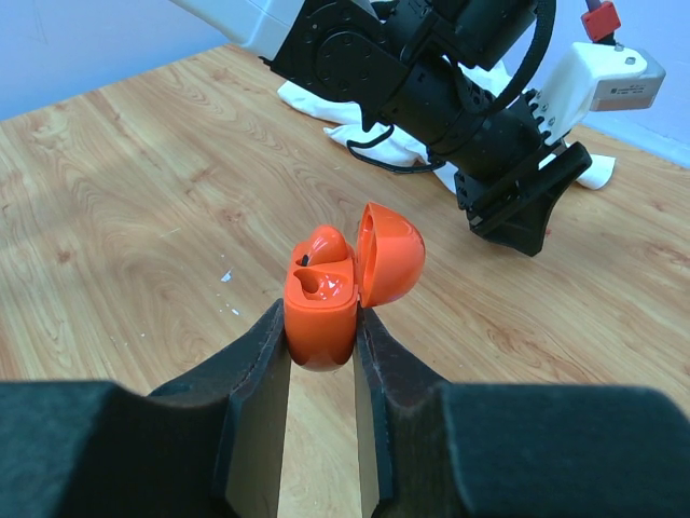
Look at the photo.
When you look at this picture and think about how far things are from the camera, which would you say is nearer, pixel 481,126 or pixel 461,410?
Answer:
pixel 461,410
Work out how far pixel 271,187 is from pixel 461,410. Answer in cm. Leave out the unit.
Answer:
46.2
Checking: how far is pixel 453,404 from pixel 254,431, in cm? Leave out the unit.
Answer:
5.3
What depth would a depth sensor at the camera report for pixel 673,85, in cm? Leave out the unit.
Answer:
47.7
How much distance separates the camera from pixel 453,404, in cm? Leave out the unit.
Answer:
3.6
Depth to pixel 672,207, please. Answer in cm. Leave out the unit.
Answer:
43.3
